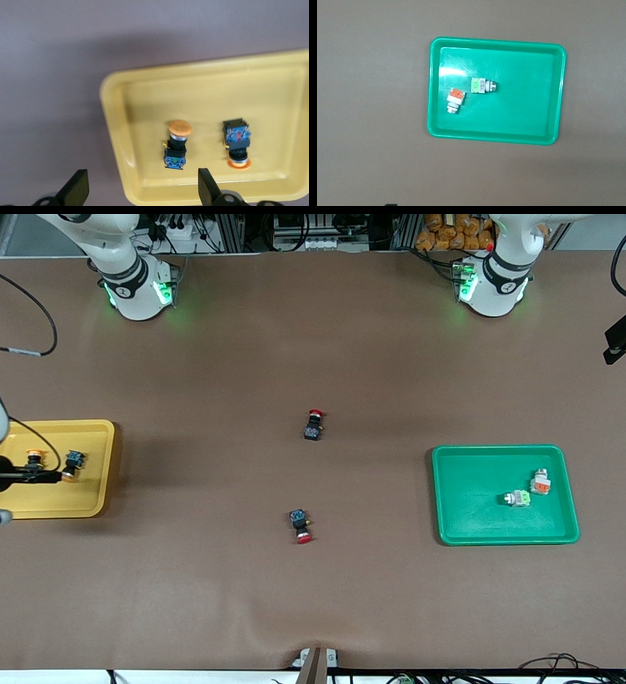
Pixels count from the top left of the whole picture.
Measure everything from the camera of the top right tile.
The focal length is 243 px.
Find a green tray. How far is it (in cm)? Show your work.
Location: (533, 102)
Edges: (428, 86), (562, 95)
Apparent span = √((562 − 428)² + (95 − 86)²) = 134 px
Physical span ≈ 33.9 cm
Depth = focal length × physical span / apparent span = 243 × 33.9 / 134 = 61.5 cm
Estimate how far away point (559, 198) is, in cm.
66.8
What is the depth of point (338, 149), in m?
0.661
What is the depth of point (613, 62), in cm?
61.6
